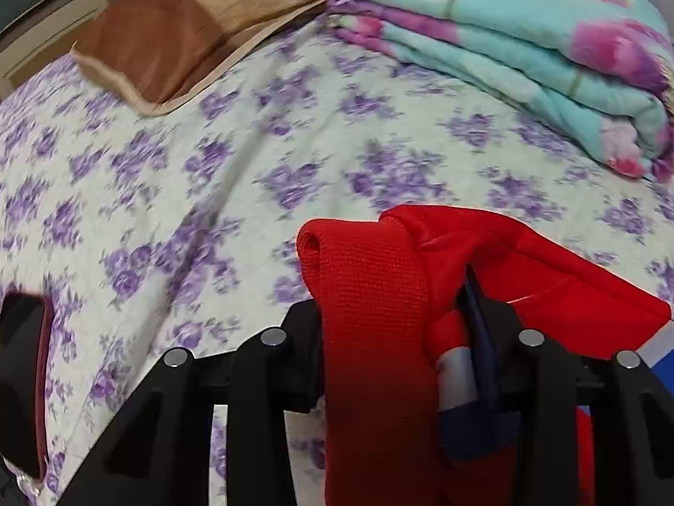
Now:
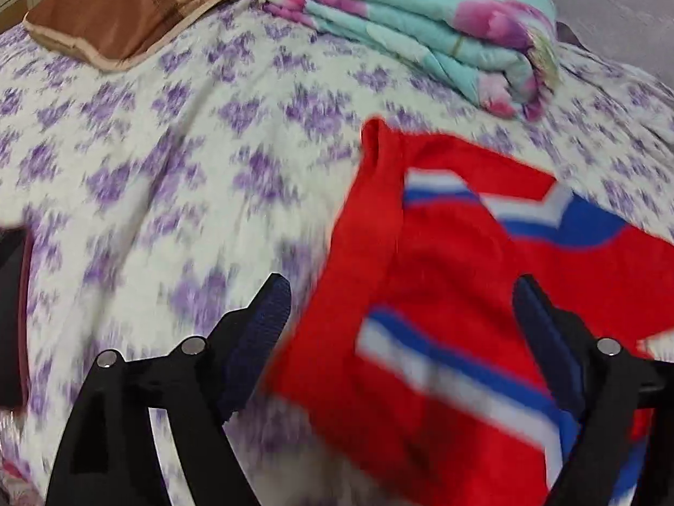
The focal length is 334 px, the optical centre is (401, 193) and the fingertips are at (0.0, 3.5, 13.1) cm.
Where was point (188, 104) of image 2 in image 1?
[225, 168]
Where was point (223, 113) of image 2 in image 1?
[269, 182]
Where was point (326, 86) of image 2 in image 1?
[409, 142]
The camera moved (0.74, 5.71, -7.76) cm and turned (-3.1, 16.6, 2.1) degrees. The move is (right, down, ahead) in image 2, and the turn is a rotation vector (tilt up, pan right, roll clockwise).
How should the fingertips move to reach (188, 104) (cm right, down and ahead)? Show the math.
In image 1: (225, 168)
Lens distortion: too large to triangulate
Estimated depth ≈ 25.0 cm
Right of the camera ≈ -19.2 cm
Down from the camera ≈ -8.0 cm
Offset = (right, down, depth) - fingertips = (-19.2, -8.0, 25.0) - (0.0, 3.5, 13.1) = (-19.2, -11.5, 11.9) cm
Between the fingers? no
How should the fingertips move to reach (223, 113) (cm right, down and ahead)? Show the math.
In image 1: (269, 182)
Lens distortion: too large to triangulate
Estimated depth ≈ 26.1 cm
Right of the camera ≈ -15.8 cm
Down from the camera ≈ -7.1 cm
Offset = (right, down, depth) - fingertips = (-15.8, -7.1, 26.1) - (0.0, 3.5, 13.1) = (-15.8, -10.6, 13.0) cm
Between the fingers? no
